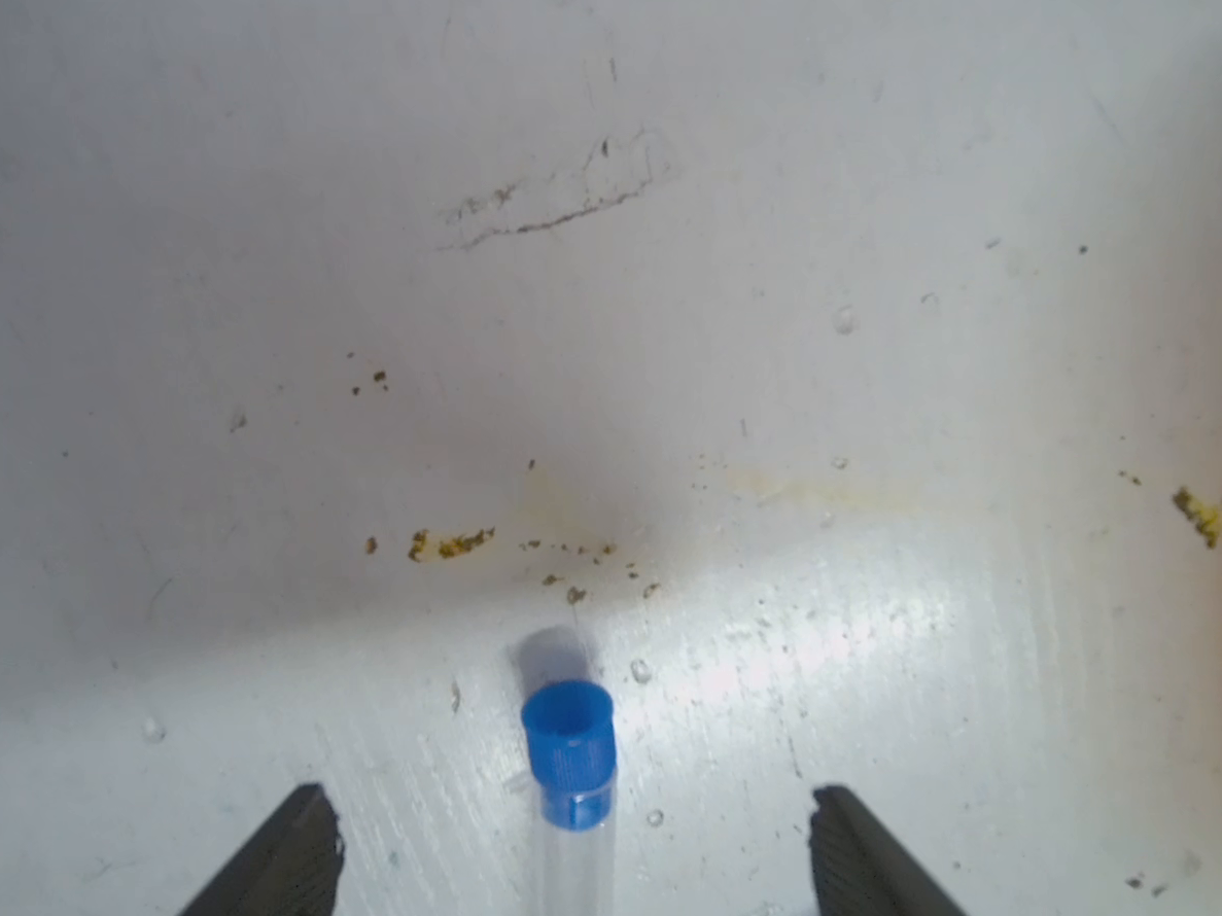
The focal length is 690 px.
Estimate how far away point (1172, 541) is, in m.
0.135
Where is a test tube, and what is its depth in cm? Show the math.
Pixel: (566, 715)
Edges: (535, 836), (612, 832)
Size in the image = sqrt((612 - 535)^2 + (836 - 832)^2) = 77 px
True size: about 1.5 cm
Depth = focal length * true size / size in the image = 690 * 1.5 / 77 = 13.4 cm
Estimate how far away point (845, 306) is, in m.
0.122
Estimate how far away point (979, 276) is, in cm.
12.3
